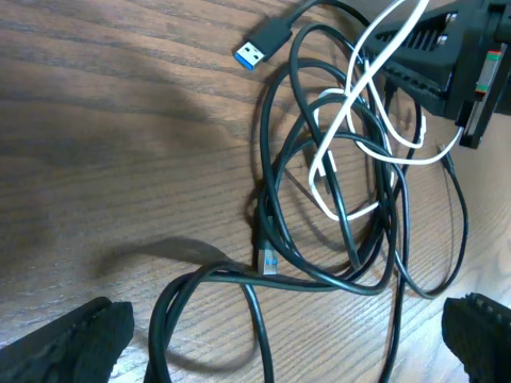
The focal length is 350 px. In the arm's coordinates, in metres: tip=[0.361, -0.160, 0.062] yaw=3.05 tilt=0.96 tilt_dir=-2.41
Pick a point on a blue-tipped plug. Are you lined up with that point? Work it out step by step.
Blue-tipped plug: at (259, 49)
Going straight down, the gripper lands at: (175, 294)
Offset right in the image ≈ 0.039 m
Offset up in the image ≈ 0.127 m
Image right, in the arm's axes = (cos(yaw), sin(yaw)) = (cos(3.05), sin(3.05)) = (-0.996, 0.091)
Image up, in the arm's axes = (-sin(yaw), cos(yaw)) = (-0.091, -0.996)
Move = offset right × image right + offset up × image up = 0.039 × (-0.996, 0.091) + 0.127 × (-0.091, -0.996) = (-0.050, -0.123) m
New position = tip + move = (0.361, -0.160) + (-0.050, -0.123) = (0.311, -0.283) m
Length of the move = √((-0.050)² + (-0.123)²) = 0.133 m
Lined up (within 0.02 m)? 0.133 ≥ 0.02, so no
